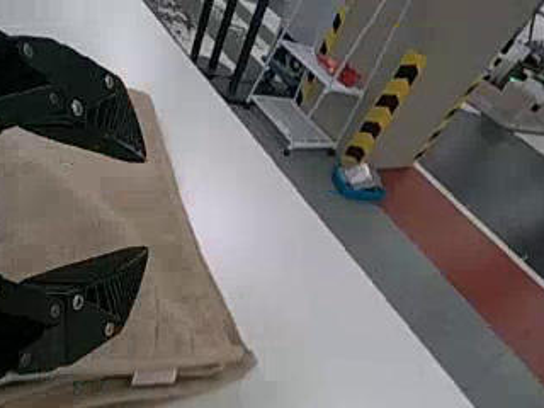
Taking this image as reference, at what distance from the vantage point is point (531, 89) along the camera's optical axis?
22.272 ft

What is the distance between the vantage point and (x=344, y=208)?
6.783 feet

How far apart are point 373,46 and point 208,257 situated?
2142mm

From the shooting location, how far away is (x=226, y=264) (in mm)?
366

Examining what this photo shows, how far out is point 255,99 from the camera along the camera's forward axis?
2.46 metres

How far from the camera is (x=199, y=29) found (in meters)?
2.28

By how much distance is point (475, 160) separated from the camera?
3.69 m

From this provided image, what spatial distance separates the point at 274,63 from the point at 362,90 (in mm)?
933

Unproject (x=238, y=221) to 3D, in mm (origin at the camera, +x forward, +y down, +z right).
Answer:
(419, 20, -37)

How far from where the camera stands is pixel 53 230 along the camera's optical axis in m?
0.30

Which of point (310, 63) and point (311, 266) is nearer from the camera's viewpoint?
point (311, 266)

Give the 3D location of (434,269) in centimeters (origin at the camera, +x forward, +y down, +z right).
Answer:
(197.2, 35.2, 87.3)

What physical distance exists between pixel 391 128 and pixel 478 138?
268.6 cm

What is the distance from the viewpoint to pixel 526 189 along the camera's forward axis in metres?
3.63

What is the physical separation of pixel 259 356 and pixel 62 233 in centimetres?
19.2

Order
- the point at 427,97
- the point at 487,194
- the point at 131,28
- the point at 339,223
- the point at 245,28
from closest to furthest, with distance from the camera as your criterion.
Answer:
the point at 131,28, the point at 339,223, the point at 427,97, the point at 487,194, the point at 245,28

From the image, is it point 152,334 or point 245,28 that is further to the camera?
point 245,28

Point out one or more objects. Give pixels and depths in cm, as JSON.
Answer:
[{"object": "towel", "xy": [79, 204], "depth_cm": 33.3}]
